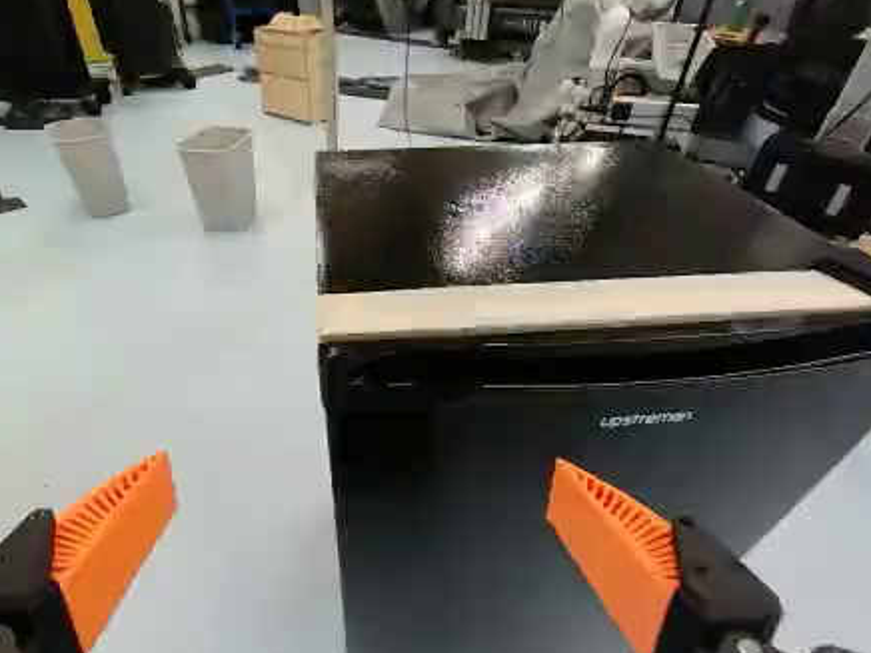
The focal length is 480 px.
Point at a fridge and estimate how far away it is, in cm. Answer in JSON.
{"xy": [508, 524], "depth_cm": 44.1}
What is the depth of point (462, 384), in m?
0.319
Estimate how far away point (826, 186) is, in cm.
129.5
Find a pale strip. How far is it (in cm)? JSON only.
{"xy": [608, 302], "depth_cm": 35.5}
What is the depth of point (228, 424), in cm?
130.4
